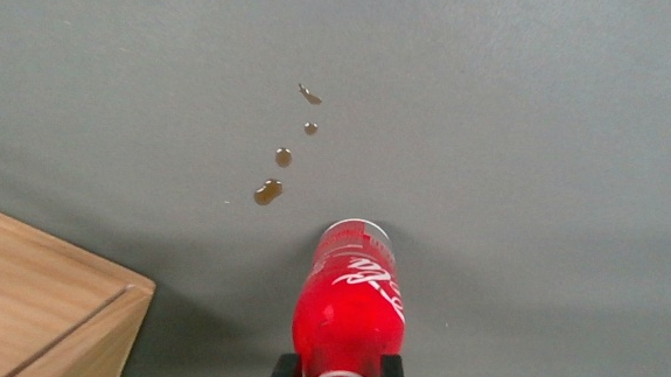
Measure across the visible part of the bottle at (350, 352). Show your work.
True size ≈ 4.2 cm
Opposite edges: (296, 352), (398, 352)
Apparent size = 398 - 296 = 102 px
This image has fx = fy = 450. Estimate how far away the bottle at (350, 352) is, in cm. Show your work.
Depth = focal length × true size / apparent size = 450 × 4.2 / 102 = 18.5 cm
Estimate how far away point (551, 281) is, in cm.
34.5
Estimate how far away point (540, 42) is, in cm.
29.7
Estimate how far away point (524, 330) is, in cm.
35.6
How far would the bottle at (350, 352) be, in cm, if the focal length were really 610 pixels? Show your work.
Depth = focal length × true size / apparent size = 610 × 4.2 / 102 = 25.1 cm
